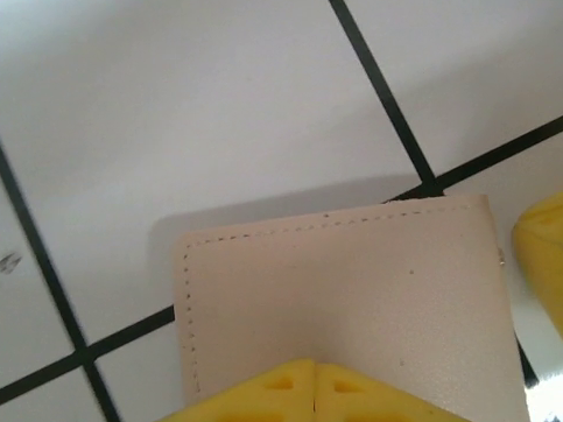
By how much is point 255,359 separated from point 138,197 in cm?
5.3

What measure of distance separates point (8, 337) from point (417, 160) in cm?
11.5

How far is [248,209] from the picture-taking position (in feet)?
0.40

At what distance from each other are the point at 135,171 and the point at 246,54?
0.141 ft

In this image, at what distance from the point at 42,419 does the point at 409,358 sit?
9.2 centimetres

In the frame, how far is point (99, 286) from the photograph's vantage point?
121 millimetres

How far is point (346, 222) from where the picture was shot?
103mm

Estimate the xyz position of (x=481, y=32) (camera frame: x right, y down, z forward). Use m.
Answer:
(0.055, -0.049, 0.123)

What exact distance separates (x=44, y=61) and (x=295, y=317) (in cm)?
9.6

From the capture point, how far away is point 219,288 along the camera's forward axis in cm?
10.3

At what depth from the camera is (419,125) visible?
0.12 meters

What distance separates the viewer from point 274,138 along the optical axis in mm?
123

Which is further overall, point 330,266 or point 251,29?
point 251,29

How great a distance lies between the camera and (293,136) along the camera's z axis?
122 mm

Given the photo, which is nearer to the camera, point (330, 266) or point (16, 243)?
point (330, 266)

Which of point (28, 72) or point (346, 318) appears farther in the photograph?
point (28, 72)

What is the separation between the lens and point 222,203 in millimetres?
122

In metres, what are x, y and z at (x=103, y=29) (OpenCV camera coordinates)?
(-0.048, -0.049, 0.128)

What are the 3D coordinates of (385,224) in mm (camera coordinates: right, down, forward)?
(23, 3, 102)

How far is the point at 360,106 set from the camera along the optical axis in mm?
122

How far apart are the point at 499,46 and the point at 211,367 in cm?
11.1
